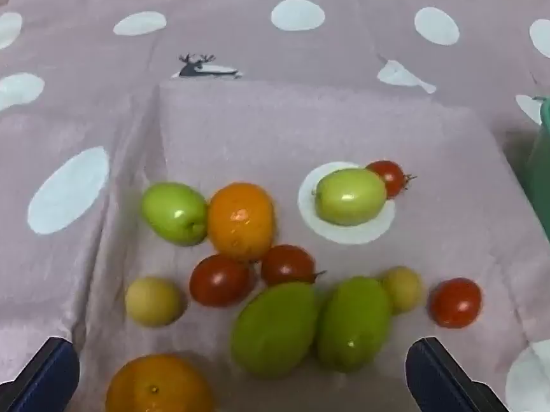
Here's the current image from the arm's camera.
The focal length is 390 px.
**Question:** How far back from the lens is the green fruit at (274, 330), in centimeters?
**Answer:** ~16.7 centimeters

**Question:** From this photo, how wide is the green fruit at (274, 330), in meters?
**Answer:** ~0.036 meters

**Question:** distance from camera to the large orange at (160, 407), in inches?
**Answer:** ~5.3 inches

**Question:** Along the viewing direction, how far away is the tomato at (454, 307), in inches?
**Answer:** ~7.4 inches

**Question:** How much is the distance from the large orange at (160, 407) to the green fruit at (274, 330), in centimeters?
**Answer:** ~6.0 centimeters

